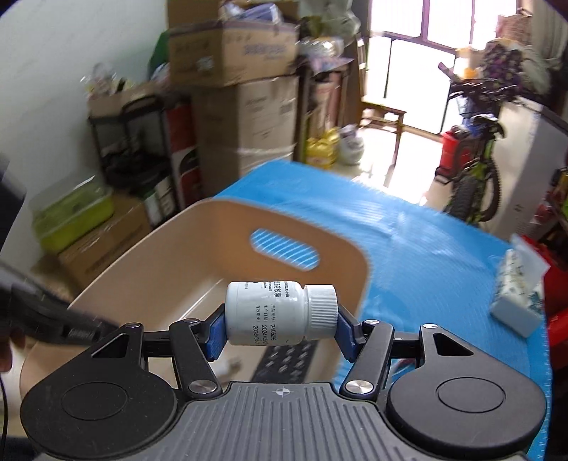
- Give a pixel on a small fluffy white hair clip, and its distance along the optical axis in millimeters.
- This photo doesn't show any small fluffy white hair clip.
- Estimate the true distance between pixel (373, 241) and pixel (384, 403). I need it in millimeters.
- roughly 392 millimetres
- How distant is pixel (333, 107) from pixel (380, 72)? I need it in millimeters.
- Roughly 1346 millimetres in a straight line.
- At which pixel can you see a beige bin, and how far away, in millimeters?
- (149, 255), 242 millimetres
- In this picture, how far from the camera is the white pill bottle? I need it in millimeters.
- About 110 millimetres.
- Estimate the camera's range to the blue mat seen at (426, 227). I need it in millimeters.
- 460 millimetres.
